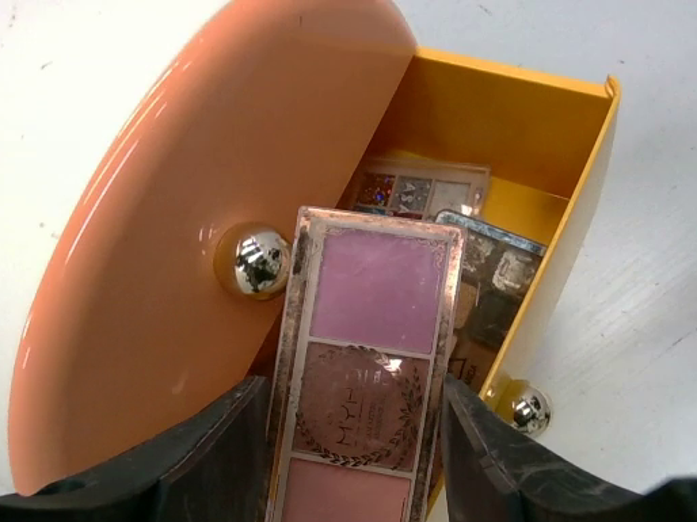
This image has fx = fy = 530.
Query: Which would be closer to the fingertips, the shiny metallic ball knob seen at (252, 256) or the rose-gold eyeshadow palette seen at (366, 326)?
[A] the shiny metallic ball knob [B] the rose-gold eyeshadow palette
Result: [B]
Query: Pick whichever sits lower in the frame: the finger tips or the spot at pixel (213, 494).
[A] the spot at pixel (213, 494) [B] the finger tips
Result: [A]
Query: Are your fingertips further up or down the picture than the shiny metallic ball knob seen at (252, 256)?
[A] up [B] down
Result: [B]
